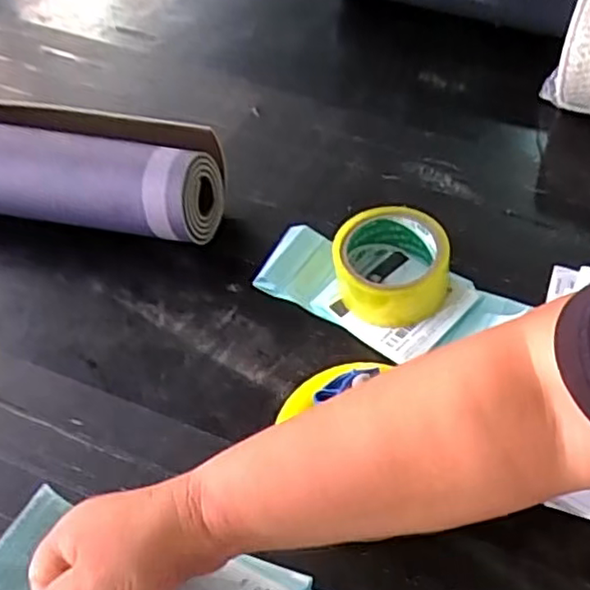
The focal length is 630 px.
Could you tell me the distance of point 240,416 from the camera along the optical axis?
1.694ft

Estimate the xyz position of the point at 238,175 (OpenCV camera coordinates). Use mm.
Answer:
(-48, -113, 692)

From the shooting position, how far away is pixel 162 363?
1.854 ft

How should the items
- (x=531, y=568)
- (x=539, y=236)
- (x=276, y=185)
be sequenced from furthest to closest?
(x=276, y=185) > (x=539, y=236) > (x=531, y=568)

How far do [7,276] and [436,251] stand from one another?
385 millimetres

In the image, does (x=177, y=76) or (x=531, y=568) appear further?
(x=177, y=76)

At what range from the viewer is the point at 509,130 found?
2.248 ft

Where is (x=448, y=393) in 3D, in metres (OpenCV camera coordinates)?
(0.077, 0.049, 0.306)

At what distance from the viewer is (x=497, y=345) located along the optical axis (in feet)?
1.008

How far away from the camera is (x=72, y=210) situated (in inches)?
25.42

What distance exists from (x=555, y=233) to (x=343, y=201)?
0.208m

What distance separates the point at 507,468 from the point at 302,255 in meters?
0.338

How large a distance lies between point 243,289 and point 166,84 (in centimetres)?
30.9

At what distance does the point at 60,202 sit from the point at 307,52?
347mm

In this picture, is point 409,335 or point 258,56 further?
point 258,56

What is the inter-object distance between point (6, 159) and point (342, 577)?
47.0 cm

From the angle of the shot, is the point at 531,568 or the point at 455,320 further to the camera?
the point at 455,320

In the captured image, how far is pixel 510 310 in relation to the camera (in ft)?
1.756

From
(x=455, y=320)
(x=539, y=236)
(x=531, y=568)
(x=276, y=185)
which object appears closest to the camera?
(x=531, y=568)

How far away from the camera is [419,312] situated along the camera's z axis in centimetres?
54.1

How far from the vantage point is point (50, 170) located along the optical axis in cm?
64.0

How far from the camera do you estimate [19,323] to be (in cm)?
61.6

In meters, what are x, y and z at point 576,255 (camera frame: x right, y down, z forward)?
(0.263, -0.038, 0.567)
